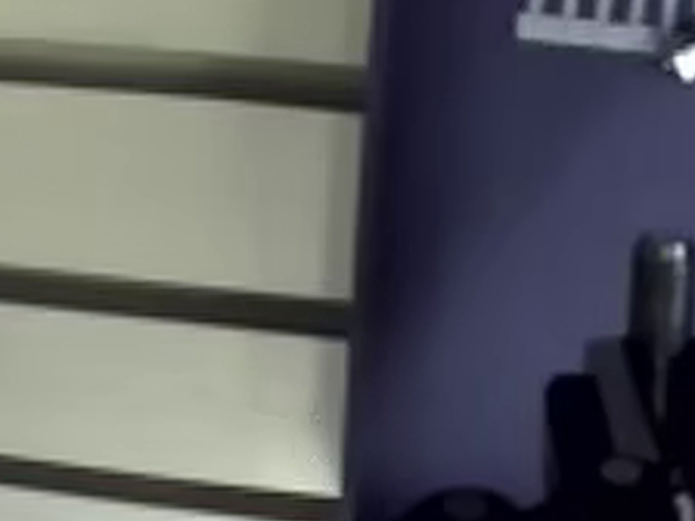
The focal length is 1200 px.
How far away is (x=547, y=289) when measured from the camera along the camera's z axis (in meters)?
0.234

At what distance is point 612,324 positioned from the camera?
23.6 centimetres

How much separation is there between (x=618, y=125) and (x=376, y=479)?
0.093m

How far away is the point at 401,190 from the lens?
228mm

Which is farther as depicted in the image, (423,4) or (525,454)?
(525,454)

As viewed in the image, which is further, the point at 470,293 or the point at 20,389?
the point at 20,389

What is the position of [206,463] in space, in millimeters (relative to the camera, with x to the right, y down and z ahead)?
(-32, 46, 266)

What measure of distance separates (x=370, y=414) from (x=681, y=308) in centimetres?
9.2

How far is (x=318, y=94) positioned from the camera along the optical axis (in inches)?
9.11

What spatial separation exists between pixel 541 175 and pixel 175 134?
0.236 feet

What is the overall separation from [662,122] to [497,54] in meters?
0.034

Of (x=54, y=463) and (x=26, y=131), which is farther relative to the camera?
(x=54, y=463)

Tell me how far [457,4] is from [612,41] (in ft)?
0.096

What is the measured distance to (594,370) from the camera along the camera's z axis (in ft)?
0.553

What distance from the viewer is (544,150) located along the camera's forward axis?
0.728ft

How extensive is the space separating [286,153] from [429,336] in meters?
0.047

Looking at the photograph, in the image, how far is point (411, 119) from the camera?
0.221m

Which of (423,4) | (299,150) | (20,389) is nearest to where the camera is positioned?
(423,4)

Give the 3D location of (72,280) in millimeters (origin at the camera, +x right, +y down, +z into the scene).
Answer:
(-60, 4, 256)

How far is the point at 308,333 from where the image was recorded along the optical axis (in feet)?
0.825

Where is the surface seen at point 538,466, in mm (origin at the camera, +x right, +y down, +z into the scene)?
(41, 45, 252)

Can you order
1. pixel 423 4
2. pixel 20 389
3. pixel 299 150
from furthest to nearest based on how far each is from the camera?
pixel 20 389 → pixel 299 150 → pixel 423 4

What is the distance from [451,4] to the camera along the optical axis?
0.693ft
